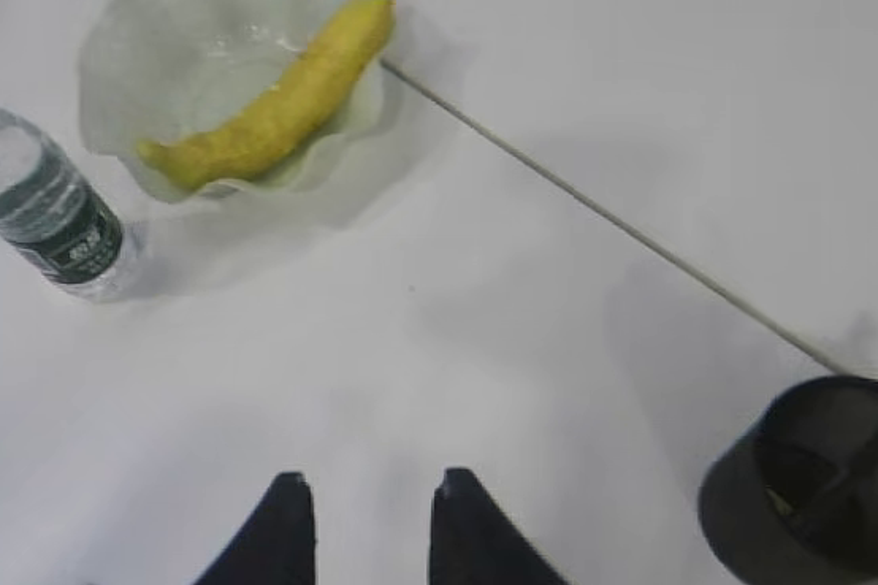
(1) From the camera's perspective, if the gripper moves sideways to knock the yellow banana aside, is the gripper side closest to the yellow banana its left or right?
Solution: Left.
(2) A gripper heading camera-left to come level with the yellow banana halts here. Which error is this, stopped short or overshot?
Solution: Stopped short.
